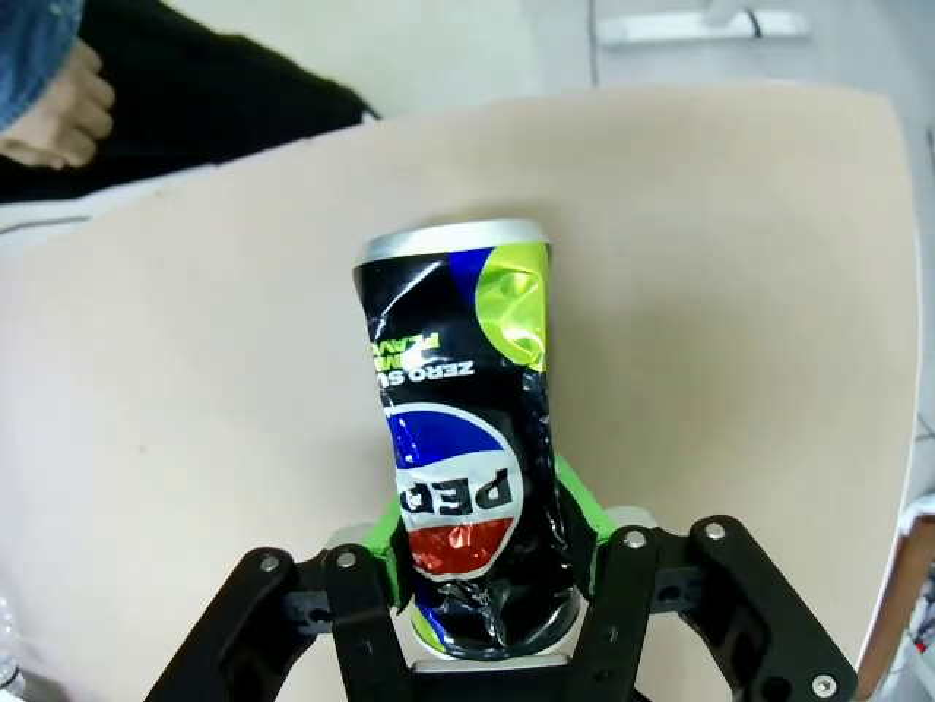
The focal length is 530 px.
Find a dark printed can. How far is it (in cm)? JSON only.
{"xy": [456, 293], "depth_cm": 11.4}
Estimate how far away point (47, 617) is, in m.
0.240
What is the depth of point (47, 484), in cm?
20.7
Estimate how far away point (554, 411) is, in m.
0.167
